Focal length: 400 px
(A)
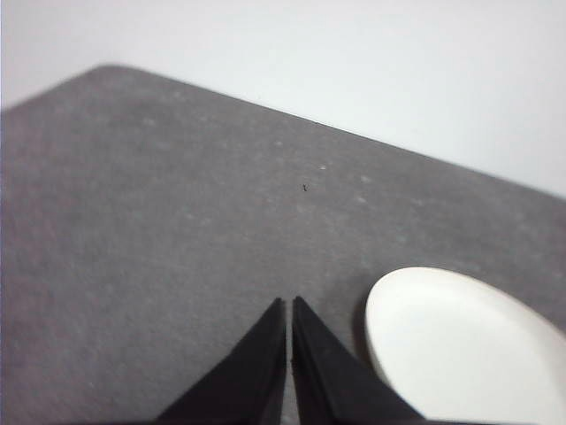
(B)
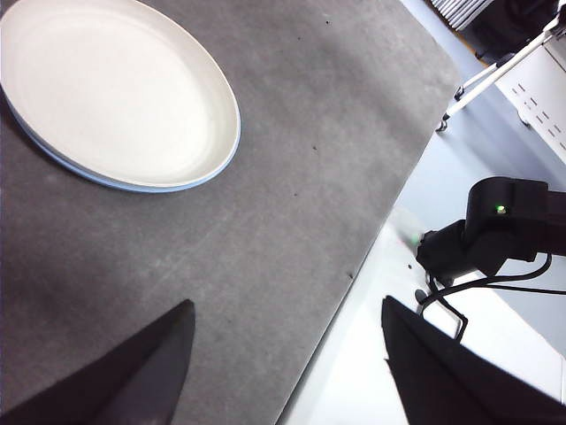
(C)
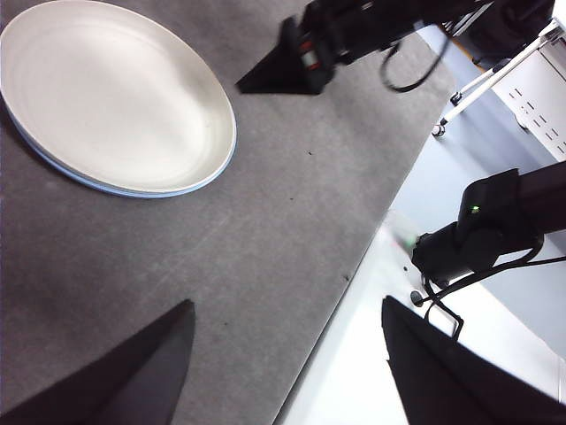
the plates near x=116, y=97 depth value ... 37.6 cm.
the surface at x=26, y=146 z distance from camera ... 31.9 cm.
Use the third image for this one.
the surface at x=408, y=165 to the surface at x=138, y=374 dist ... 56.7 cm.
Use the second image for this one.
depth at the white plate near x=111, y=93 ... 36.1 cm.
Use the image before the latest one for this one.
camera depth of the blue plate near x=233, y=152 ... 38.6 cm.
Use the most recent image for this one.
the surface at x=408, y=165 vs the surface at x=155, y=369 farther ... The surface at x=408, y=165.
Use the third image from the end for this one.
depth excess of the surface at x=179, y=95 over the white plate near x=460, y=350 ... 29.5 cm.
